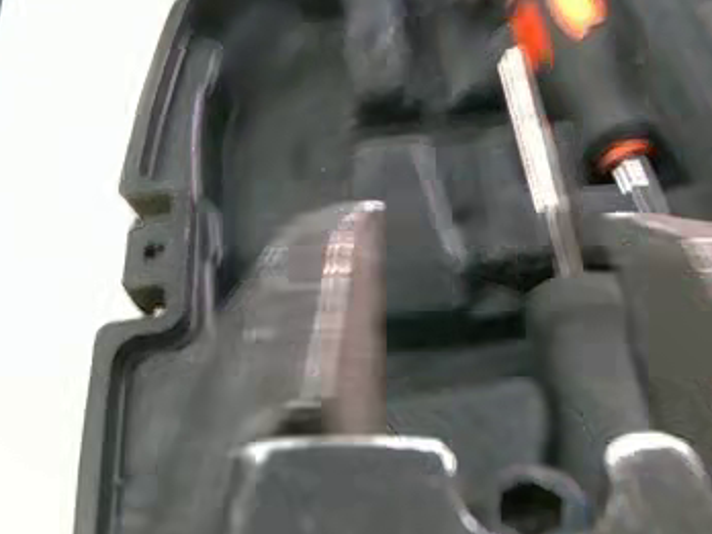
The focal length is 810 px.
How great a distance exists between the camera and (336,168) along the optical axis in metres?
0.207

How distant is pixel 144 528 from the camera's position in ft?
0.213

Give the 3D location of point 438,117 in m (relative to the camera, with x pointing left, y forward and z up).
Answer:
(-0.022, 0.211, 0.040)

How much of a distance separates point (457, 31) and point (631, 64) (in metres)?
0.051

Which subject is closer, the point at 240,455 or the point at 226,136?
the point at 240,455

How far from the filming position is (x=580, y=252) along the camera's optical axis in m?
0.160

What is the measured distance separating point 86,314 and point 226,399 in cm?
15.7

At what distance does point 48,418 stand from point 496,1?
0.541ft

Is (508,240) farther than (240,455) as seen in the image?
Yes

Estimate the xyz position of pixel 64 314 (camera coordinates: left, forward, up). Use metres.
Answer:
(0.075, 0.220, -0.012)

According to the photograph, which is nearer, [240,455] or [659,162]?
[240,455]

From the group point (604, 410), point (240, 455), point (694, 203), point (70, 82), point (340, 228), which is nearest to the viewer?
point (240, 455)

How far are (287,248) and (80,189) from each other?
0.585 feet

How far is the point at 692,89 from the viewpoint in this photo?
18.1 cm

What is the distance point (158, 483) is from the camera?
2.70 inches

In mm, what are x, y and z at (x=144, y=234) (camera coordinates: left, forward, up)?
(45, 179, 7)

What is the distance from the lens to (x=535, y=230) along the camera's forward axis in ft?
0.555

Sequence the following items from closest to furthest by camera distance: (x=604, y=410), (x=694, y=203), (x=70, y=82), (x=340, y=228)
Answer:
1. (x=340, y=228)
2. (x=604, y=410)
3. (x=694, y=203)
4. (x=70, y=82)

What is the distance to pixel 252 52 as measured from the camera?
23.3cm

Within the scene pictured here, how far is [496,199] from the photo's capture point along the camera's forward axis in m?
0.174

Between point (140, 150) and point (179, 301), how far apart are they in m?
0.043

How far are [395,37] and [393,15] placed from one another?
0.034 feet

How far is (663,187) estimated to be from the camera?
18.2cm
